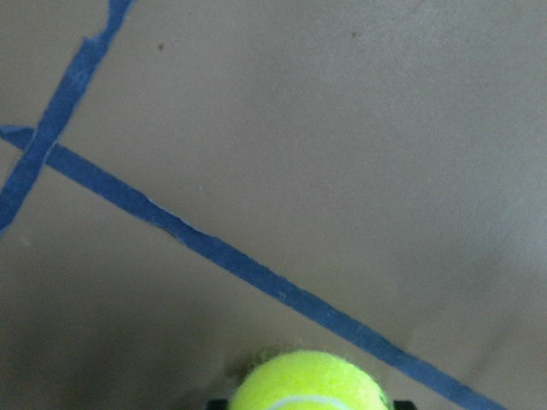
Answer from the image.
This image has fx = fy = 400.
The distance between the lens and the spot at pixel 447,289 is 16.7 cm.
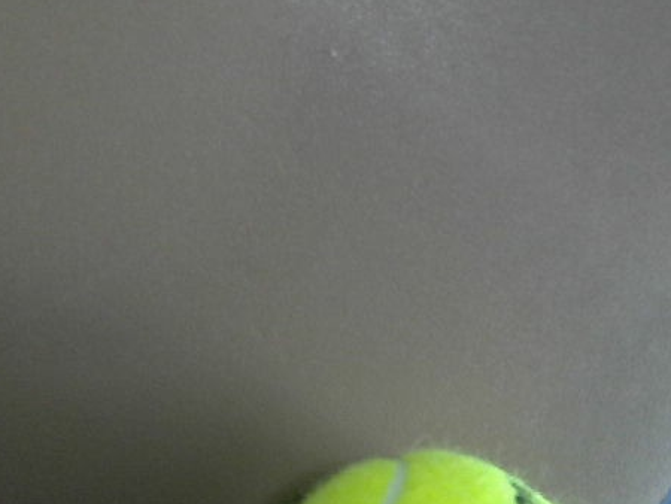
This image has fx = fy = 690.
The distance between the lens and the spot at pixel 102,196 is 14.6 cm.
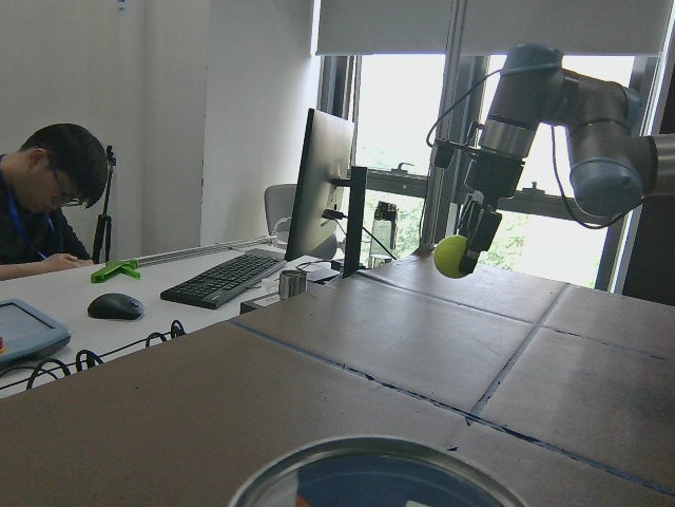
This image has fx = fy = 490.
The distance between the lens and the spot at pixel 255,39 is 243.7 cm.
